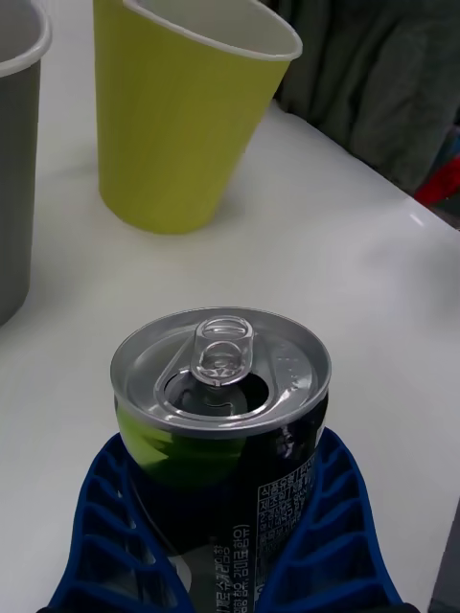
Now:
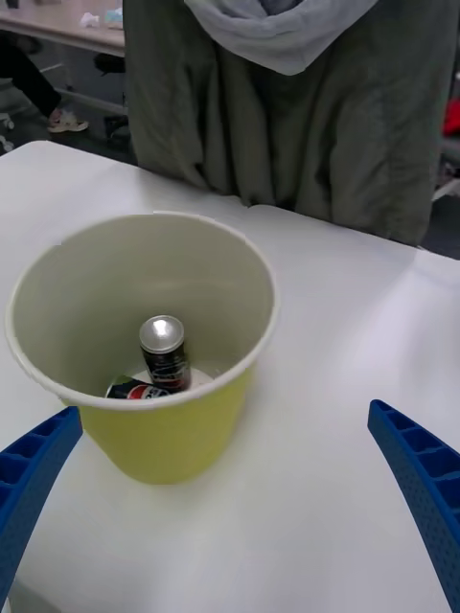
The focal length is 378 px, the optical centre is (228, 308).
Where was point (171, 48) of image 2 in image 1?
out of view
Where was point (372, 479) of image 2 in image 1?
[303, 300]
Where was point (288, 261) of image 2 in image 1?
[298, 159]
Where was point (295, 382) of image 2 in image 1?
[268, 225]
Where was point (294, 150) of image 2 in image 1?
[339, 66]
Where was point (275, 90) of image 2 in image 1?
out of view
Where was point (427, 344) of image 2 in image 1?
[388, 251]
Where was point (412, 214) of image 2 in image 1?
[416, 161]
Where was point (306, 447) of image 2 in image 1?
[258, 262]
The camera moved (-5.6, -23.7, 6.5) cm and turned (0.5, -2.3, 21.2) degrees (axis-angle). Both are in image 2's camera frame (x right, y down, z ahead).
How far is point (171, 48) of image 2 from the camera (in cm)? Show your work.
Same point in image 1: out of view, so can't triangulate
Depth: about 55.7 cm
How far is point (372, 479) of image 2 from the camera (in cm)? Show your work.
Same point in image 1: (303, 300)
Lens distortion: small
Without the rotation = (303, 300) rotated by (-0.5, 2.3, -21.2) degrees = (311, 274)
Shift in y = 274 - 479 = -205 px
Pixels from centre = 274 - 308 = -34 px
Depth = (focal length * move down - pixels from centre * move ahead) / shift = (378 * (-23.7) - (-34) * 6.5) / (-205) = (-8958.6 - (-221)) / (-205) = -8737.6 / (-205) = 42.6 cm
